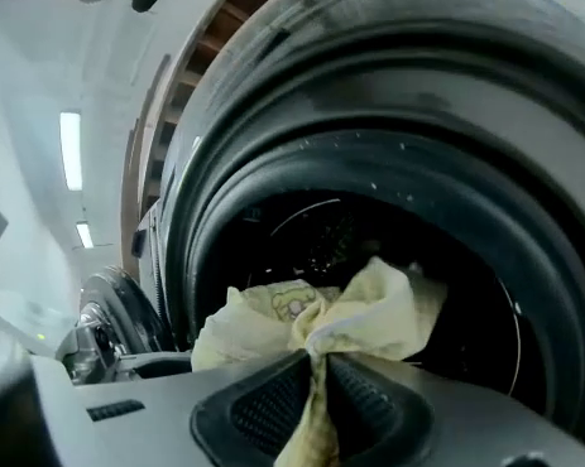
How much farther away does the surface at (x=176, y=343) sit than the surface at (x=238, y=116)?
roughly 11.6 cm
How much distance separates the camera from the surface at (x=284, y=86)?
roughly 10.8 cm
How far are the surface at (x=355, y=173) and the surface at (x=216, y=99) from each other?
roughly 15.1 cm
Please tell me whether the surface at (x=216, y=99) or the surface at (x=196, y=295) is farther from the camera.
the surface at (x=196, y=295)
